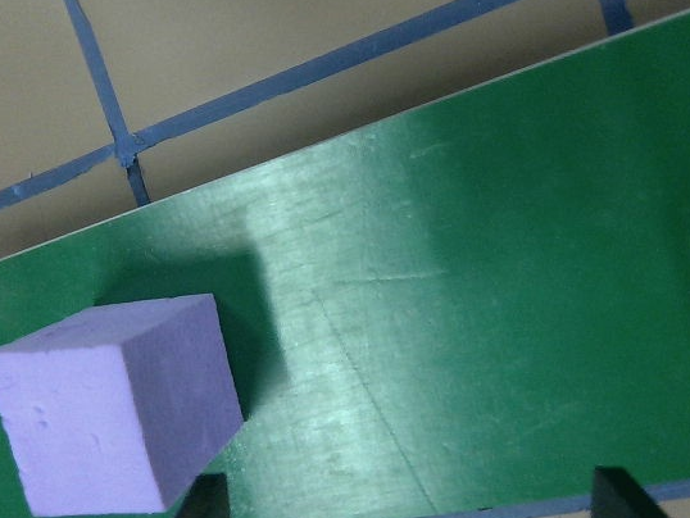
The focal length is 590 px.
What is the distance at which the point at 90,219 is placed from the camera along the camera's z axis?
13.27 inches

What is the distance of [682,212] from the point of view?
187mm

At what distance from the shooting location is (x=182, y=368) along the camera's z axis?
216mm

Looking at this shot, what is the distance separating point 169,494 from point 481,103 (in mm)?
168

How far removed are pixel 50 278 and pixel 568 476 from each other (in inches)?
8.88

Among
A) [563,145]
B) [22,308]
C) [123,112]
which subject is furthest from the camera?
[123,112]

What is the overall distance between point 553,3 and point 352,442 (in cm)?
20.0

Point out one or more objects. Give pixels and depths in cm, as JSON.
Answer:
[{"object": "block", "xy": [110, 396], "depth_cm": 19.2}]

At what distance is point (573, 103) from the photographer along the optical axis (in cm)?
19.0

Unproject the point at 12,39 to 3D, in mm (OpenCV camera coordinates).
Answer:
(-180, -119, 328)

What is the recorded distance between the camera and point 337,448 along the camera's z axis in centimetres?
23.7

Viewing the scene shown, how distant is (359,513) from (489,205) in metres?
0.134

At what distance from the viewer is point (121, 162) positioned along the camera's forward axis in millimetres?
323

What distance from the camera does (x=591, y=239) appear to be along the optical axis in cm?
19.6

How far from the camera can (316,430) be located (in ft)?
0.784

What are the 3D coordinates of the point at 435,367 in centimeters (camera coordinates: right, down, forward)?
(3.4, 4.0, 22.0)

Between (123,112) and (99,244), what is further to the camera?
(123,112)

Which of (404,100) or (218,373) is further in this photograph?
(404,100)
